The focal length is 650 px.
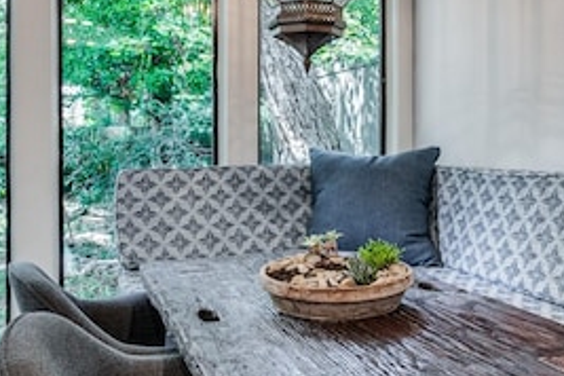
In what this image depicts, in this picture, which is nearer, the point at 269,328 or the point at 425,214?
the point at 269,328

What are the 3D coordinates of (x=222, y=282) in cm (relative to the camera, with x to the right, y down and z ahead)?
(-17, 28, 207)

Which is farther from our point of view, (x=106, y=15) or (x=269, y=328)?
(x=106, y=15)

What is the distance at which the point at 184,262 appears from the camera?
244cm

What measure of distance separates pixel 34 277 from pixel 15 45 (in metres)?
1.56

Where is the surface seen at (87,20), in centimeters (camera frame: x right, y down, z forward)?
(-90, -80, 315)

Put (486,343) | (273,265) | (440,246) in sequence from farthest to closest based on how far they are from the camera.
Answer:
(440,246) > (273,265) > (486,343)

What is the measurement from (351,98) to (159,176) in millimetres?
1176

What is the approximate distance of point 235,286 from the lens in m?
2.00

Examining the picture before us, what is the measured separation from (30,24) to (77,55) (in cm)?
24

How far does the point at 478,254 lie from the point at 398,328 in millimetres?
1195

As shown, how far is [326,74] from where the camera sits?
353 centimetres

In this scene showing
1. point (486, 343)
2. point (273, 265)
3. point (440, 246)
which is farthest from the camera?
point (440, 246)

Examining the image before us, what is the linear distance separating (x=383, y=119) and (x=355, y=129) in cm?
17

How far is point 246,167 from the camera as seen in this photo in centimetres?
310

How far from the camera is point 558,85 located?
243 cm

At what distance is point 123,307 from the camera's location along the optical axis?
7.89ft

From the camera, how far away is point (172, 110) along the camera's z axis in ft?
10.8

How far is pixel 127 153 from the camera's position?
3247 mm

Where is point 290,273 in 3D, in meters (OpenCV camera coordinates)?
(0.03, 0.22, 1.70)

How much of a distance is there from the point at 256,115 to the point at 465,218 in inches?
47.1

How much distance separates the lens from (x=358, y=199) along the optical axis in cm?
284

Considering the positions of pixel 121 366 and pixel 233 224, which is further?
pixel 233 224
